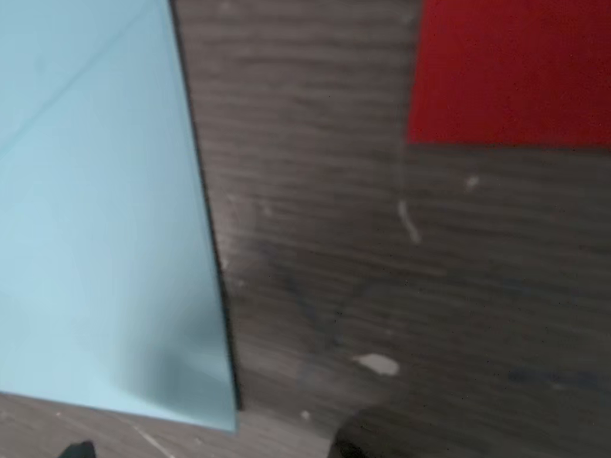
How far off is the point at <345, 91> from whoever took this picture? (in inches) Approx. 2.7 inches
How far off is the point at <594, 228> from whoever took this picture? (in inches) Approx. 2.7 inches
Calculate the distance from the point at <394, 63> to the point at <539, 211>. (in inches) Approx. 1.2 inches
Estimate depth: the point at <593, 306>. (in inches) Approx. 2.9 inches
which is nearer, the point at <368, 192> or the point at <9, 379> The point at <368, 192>
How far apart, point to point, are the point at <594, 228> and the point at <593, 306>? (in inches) Approx. 0.5 inches
